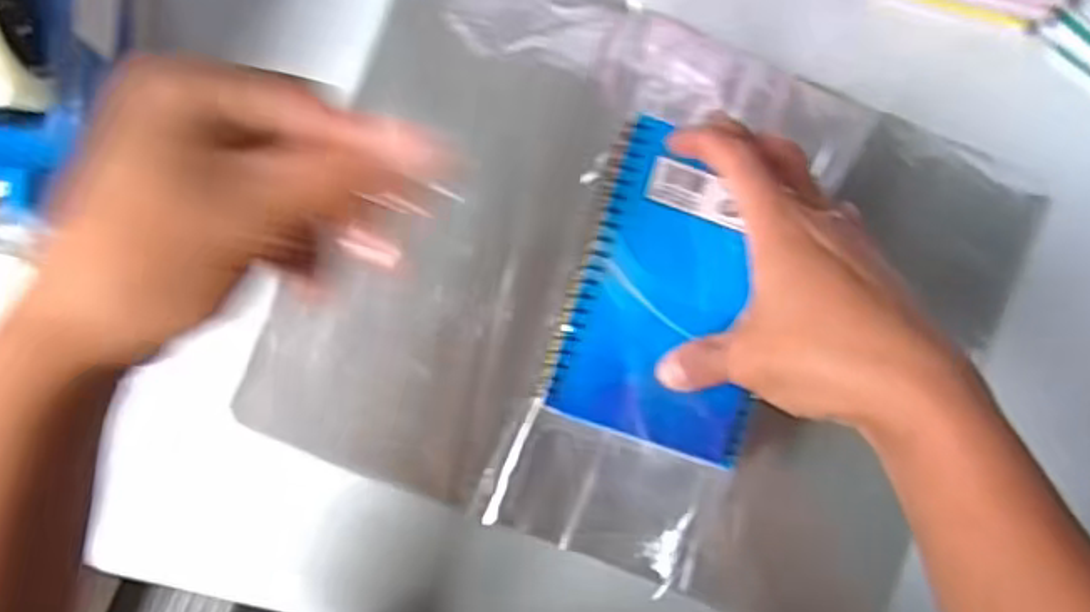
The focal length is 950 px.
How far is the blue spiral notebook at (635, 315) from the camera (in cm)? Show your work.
Edges: (668, 121), (573, 421)
Physical span ≈ 13.3 cm
Span in the image = √((668 − 573)² + (421 − 121)²) = 315 px
Depth = focal length × physical span / span in the image = 950 × 13.3 / 315 = 40.1 cm
